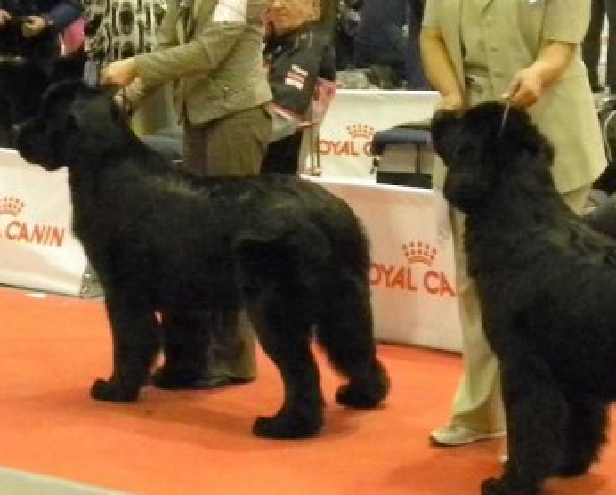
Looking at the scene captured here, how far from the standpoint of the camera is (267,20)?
584 centimetres

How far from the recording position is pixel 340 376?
4.91 m

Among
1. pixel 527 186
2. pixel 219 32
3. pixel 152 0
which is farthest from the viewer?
pixel 152 0

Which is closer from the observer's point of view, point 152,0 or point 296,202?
point 296,202

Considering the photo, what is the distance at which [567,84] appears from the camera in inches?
168

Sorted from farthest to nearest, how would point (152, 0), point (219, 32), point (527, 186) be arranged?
point (152, 0), point (219, 32), point (527, 186)

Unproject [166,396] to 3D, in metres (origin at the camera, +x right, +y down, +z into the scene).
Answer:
(-0.39, 0.41, 5.14)

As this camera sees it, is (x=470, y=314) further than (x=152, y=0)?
No

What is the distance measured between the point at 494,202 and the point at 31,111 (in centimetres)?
162

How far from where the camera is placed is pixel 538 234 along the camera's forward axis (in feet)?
13.1

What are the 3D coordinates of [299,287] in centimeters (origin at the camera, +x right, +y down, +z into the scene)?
(-2, 10, 463)

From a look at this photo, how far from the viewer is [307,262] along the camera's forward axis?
462 centimetres

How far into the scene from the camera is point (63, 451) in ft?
15.1

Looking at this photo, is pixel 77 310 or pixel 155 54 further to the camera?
pixel 77 310

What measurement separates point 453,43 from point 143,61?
963 millimetres

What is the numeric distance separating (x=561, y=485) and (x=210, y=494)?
2.65ft

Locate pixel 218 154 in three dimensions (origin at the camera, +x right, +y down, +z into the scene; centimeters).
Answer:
(-25, -26, 508)

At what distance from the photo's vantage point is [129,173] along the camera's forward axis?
4.90 meters

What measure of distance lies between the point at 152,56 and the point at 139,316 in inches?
27.6

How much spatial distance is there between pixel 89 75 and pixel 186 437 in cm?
180

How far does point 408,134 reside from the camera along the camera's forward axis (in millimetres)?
6705

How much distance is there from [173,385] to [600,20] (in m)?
7.41

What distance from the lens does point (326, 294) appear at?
4.72m
